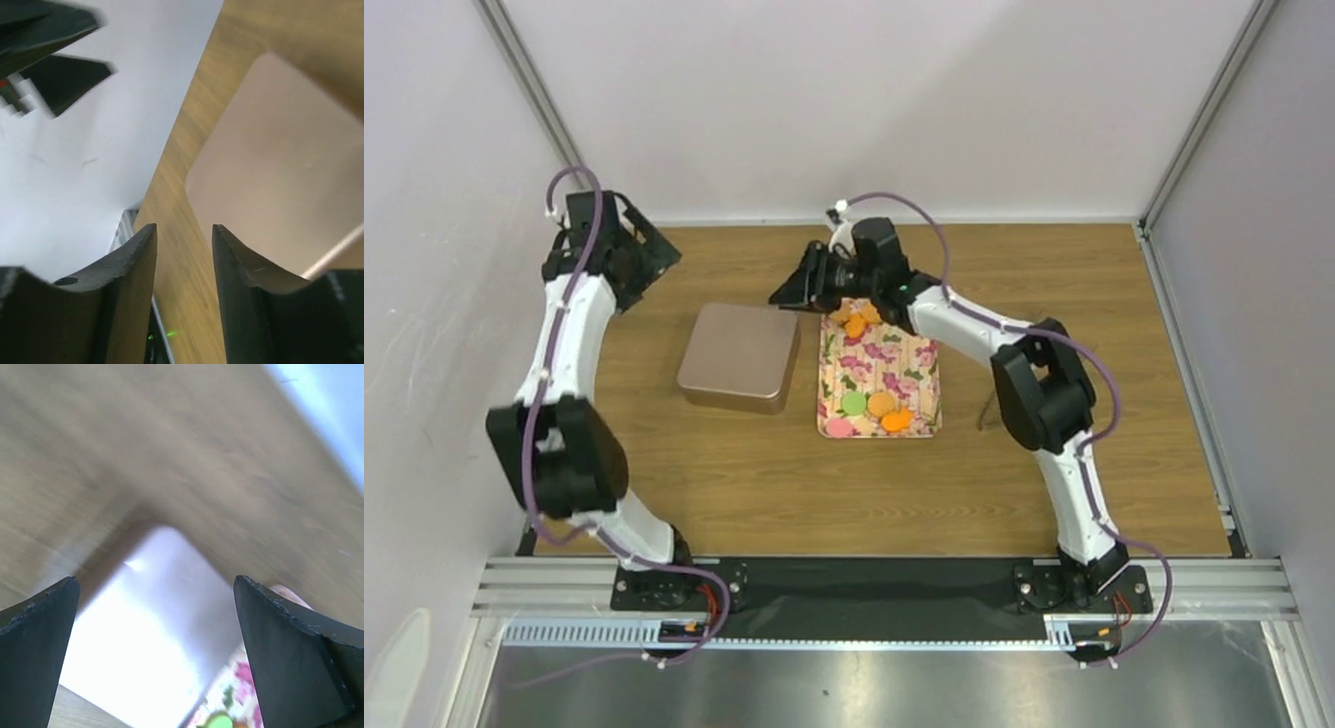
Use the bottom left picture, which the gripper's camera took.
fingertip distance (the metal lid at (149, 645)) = 0.166 meters.
